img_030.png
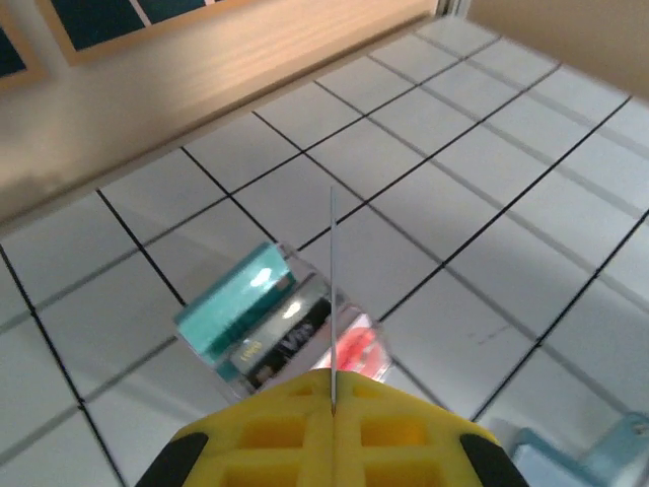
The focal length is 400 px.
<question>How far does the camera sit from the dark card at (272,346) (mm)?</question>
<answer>270mm</answer>
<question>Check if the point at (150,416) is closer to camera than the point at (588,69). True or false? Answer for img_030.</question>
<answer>true</answer>
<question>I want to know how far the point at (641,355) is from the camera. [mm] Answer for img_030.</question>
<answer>321mm</answer>
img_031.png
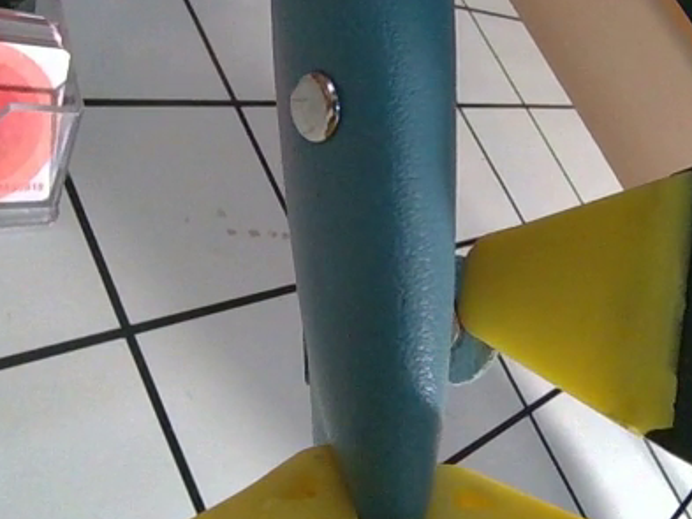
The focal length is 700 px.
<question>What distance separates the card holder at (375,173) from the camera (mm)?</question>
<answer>65mm</answer>
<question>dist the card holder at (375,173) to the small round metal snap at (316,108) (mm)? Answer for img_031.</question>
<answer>8mm</answer>
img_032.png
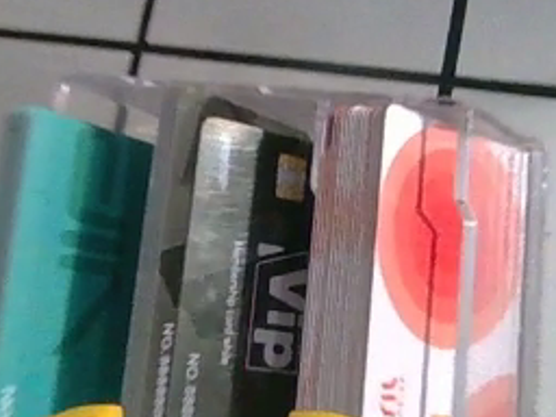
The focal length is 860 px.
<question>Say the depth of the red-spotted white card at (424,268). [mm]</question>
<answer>203mm</answer>
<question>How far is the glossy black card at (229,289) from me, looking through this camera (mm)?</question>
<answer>204mm</answer>
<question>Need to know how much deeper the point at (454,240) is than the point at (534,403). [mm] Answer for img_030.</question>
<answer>86mm</answer>
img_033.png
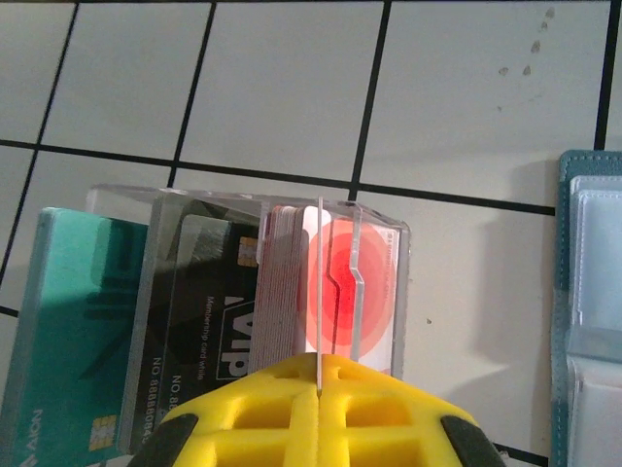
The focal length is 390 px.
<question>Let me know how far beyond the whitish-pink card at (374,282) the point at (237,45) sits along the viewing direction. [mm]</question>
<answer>62mm</answer>
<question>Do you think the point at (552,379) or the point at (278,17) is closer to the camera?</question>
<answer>the point at (552,379)</answer>
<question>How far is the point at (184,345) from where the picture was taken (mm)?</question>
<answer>131mm</answer>
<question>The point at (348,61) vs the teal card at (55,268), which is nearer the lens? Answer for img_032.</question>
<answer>the teal card at (55,268)</answer>
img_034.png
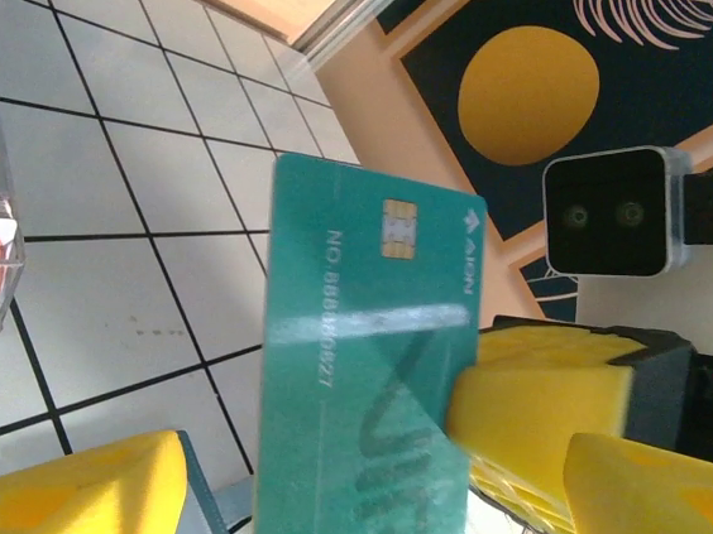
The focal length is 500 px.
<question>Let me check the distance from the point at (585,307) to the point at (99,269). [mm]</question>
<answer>276mm</answer>
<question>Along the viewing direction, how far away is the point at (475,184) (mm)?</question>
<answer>693mm</answer>
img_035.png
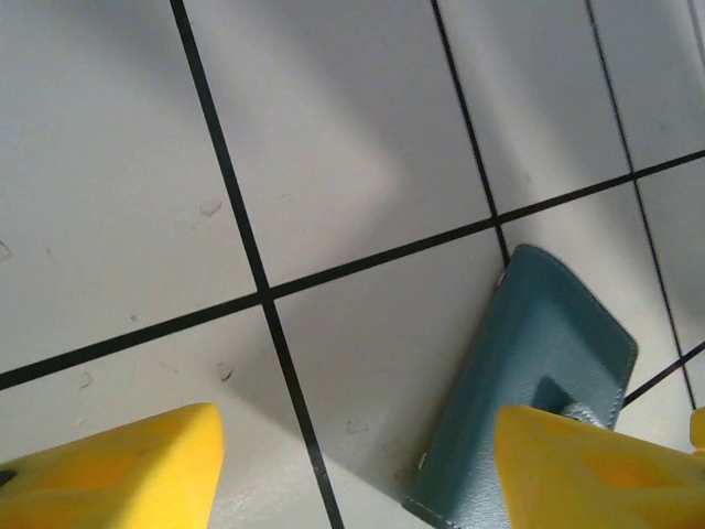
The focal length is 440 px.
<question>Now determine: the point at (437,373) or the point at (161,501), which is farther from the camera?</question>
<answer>the point at (437,373)</answer>
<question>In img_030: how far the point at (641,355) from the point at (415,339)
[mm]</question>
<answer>182mm</answer>
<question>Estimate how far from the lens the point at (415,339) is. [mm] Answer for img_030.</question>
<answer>327mm</answer>
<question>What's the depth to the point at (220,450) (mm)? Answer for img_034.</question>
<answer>314mm</answer>
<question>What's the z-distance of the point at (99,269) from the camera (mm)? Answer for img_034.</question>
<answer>311mm</answer>
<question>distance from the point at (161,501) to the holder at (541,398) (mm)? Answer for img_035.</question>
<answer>130mm</answer>
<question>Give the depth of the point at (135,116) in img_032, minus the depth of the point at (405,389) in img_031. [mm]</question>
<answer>207mm</answer>
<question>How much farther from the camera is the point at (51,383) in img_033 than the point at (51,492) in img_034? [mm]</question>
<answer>51mm</answer>
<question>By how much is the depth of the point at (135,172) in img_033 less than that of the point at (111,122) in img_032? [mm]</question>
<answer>63mm</answer>
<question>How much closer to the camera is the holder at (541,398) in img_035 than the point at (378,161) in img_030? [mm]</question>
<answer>292mm</answer>
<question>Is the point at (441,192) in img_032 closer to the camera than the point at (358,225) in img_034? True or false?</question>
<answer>false</answer>
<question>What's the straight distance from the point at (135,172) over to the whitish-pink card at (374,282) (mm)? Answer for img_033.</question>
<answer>150mm</answer>
